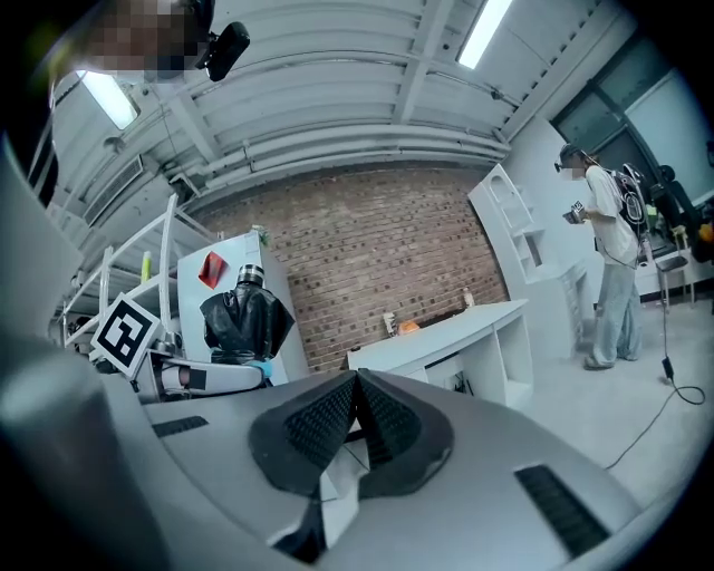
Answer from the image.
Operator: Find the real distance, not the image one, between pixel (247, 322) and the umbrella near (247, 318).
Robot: 0.6 centimetres or so.
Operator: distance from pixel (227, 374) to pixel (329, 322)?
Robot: Close to 117.1 centimetres.
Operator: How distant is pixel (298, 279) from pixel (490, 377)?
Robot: 157.5 centimetres
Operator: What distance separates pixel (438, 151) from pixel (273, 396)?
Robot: Somewhere around 248.4 centimetres.
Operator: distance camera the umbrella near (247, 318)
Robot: 18.3 centimetres.
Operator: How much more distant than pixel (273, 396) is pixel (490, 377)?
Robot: Around 79.5 centimetres, I think.
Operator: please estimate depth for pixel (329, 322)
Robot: Roughly 128.5 centimetres from the viewpoint.
